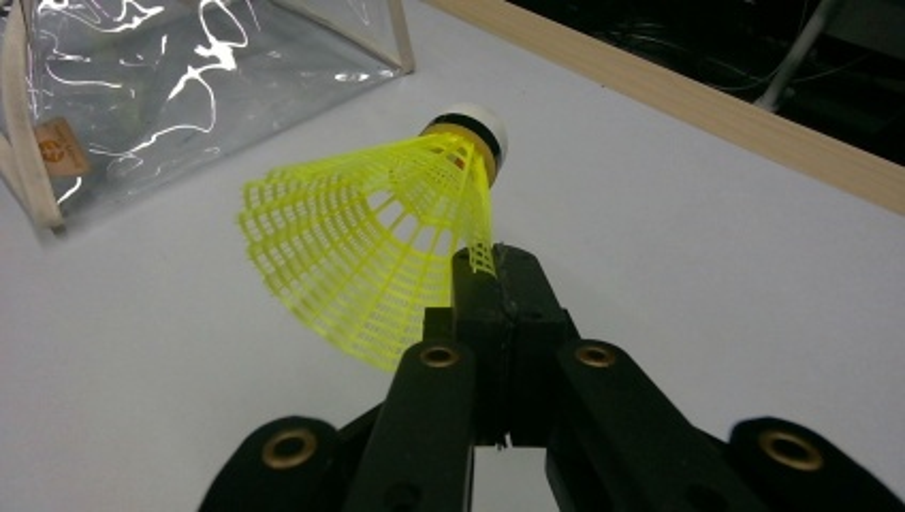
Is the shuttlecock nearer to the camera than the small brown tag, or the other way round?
The shuttlecock
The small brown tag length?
31 mm
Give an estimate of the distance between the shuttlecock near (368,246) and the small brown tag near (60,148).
215 mm
